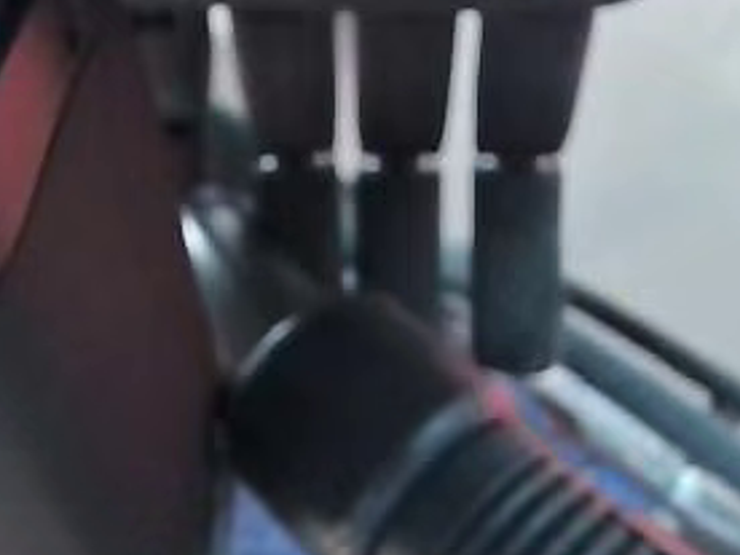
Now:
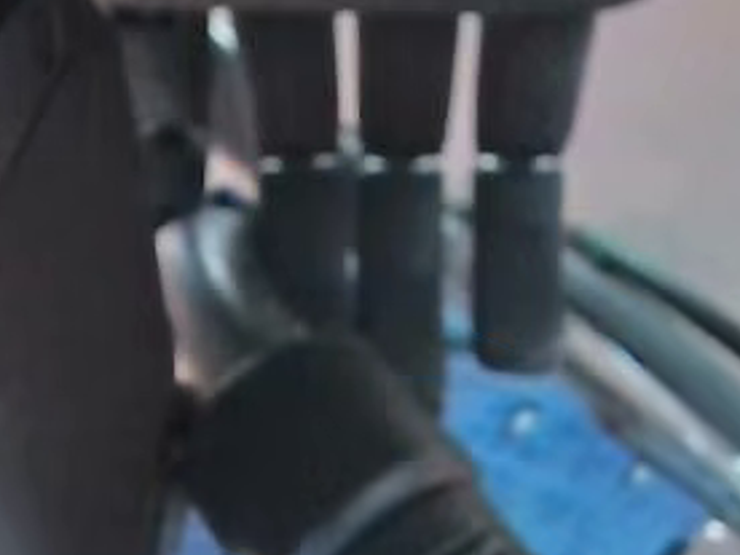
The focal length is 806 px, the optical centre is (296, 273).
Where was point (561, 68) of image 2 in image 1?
on the gripper
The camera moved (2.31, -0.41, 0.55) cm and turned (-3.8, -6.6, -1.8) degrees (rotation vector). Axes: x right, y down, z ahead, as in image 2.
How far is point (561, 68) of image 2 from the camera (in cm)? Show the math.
Same point in image 1: it moves with the camera, so can't triangulate
Depth: about 12.1 cm
